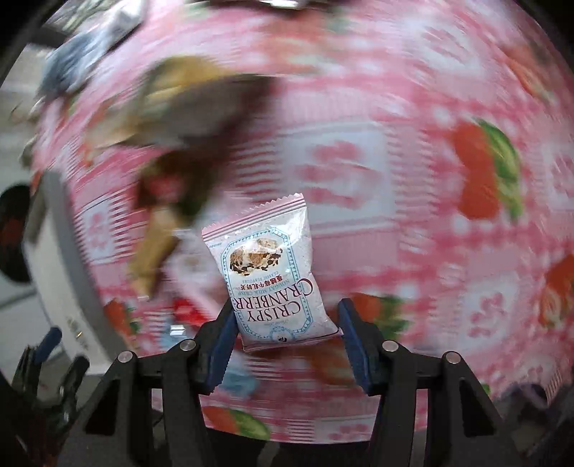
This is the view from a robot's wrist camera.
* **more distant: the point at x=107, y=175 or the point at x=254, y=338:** The point at x=107, y=175
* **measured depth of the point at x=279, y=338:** 0.101 m
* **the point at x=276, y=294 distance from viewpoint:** 0.094 m
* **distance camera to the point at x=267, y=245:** 0.092 m
